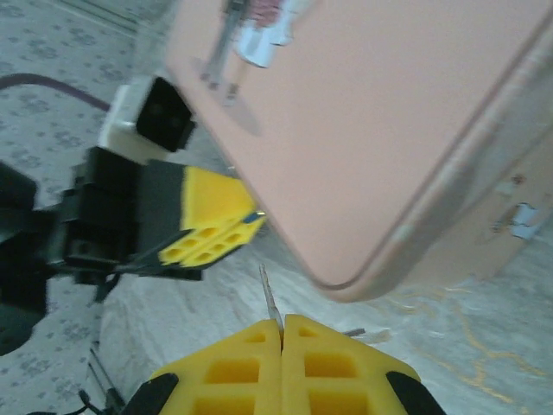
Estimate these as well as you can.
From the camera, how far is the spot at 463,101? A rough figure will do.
The depth is 7 cm.

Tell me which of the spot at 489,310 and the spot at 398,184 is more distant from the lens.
It's the spot at 489,310.

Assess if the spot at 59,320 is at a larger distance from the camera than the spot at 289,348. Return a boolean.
true

